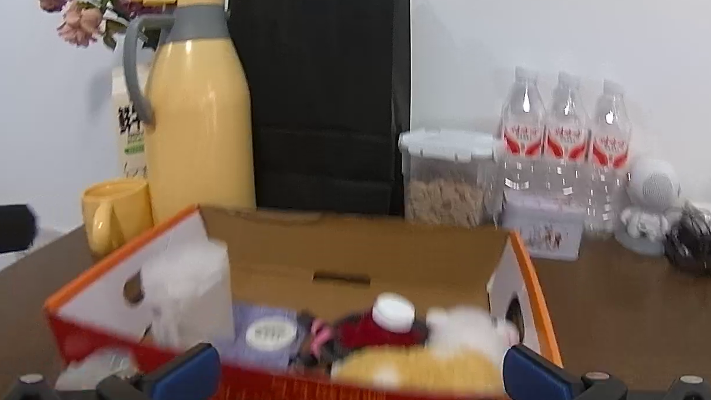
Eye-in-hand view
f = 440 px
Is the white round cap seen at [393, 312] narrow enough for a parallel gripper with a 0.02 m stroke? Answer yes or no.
No
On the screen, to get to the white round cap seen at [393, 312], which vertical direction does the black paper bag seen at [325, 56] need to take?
Down
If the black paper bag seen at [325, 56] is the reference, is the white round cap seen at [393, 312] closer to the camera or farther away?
Closer
